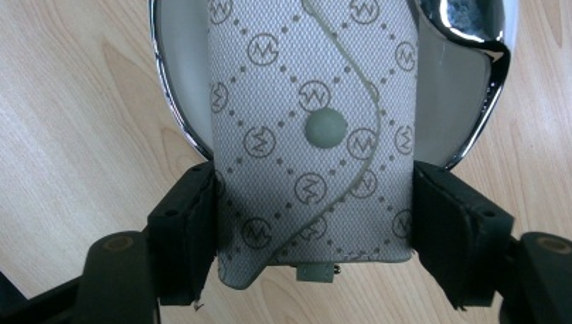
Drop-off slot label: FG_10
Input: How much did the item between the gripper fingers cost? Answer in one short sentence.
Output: I can't tell its price from the photo.
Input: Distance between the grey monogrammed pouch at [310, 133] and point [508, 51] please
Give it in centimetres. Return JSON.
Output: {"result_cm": 6.5}
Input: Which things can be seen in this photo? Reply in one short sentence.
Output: A patterned grey item, black gripper fingers, a shiny chrome-rimmed object and a light wood-grain surface are in view.
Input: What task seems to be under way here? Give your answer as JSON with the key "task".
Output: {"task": "gripping or moving a flat patterned item"}
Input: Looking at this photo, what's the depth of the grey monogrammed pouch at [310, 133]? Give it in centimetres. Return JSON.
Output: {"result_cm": 8.1}
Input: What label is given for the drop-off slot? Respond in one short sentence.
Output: The drop-off slot is labelled FG_10.
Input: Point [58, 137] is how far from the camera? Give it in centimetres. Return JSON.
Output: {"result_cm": 18.0}
